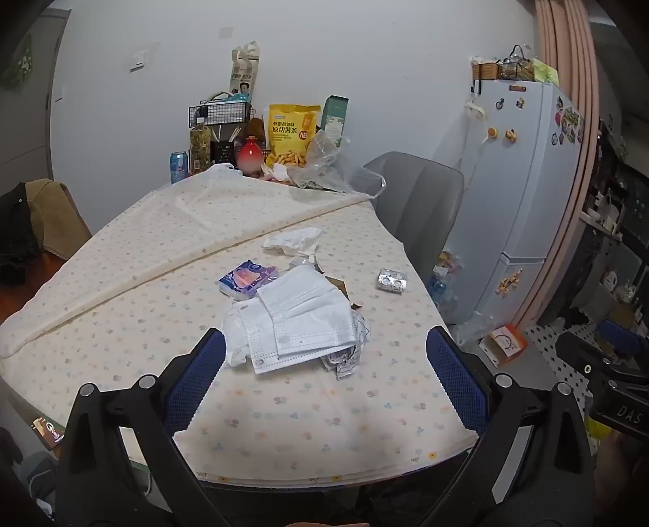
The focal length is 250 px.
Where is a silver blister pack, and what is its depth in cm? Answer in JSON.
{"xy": [392, 281], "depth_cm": 35.4}
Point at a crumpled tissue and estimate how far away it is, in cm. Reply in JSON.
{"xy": [294, 241], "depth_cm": 39.9}
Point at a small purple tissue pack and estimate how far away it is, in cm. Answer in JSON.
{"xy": [248, 280], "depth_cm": 31.8}
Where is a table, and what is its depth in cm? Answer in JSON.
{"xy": [284, 438], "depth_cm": 16.9}
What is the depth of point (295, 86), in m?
0.939
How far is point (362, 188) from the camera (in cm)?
72.6
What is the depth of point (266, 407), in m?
0.192
